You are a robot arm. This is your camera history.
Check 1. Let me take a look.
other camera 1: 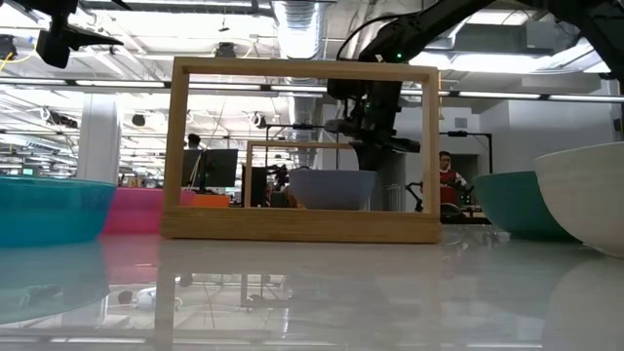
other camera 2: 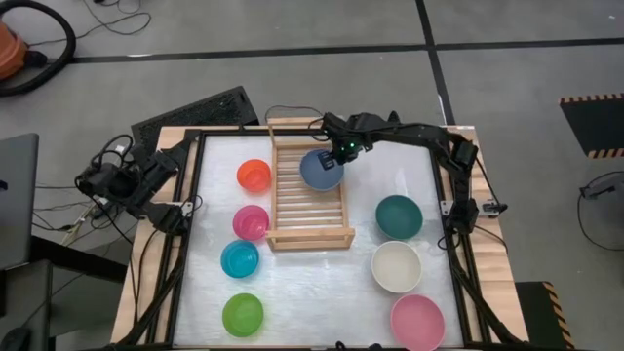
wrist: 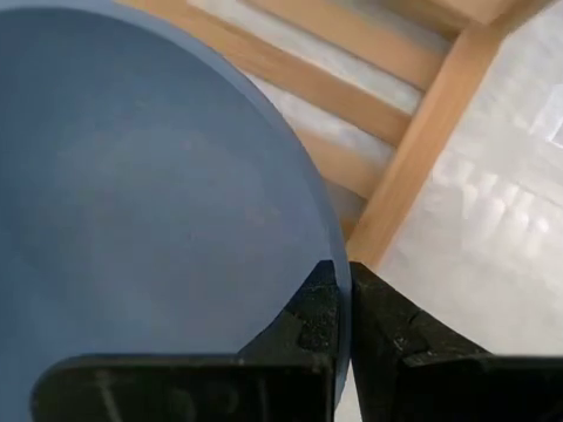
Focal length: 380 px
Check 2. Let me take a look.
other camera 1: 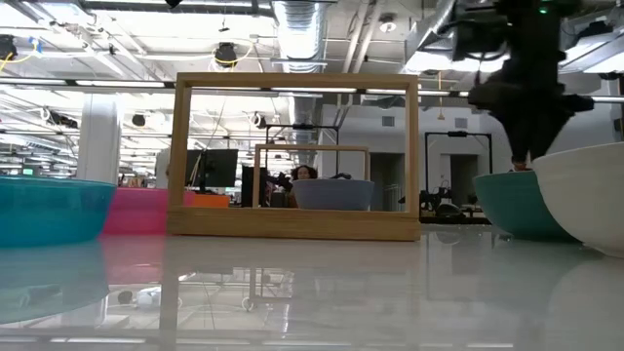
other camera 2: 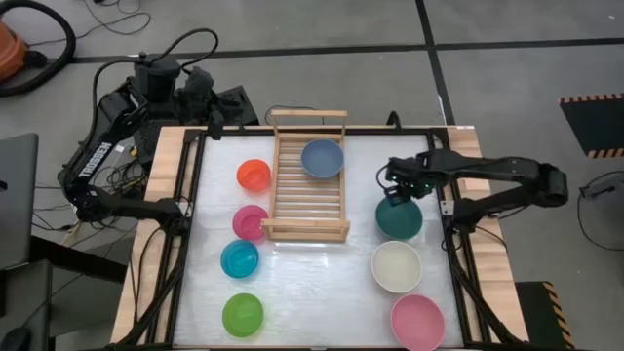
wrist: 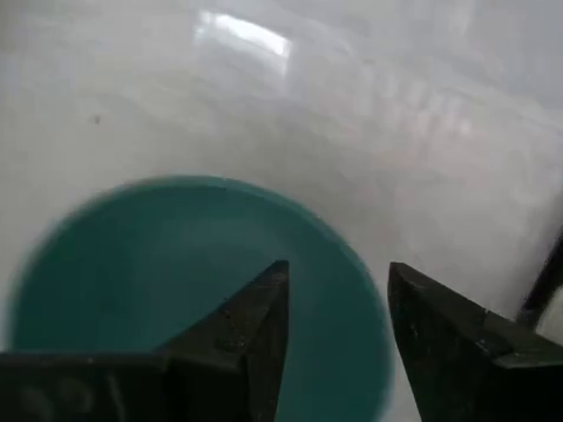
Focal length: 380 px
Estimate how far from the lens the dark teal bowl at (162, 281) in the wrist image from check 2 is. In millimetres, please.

approx. 183 mm

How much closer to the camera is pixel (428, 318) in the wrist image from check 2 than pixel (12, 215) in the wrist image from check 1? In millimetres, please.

63 mm

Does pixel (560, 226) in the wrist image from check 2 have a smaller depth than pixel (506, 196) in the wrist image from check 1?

no

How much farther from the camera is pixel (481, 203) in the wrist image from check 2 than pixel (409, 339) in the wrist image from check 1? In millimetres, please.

141 mm

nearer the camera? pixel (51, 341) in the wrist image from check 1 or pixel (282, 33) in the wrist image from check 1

pixel (51, 341) in the wrist image from check 1

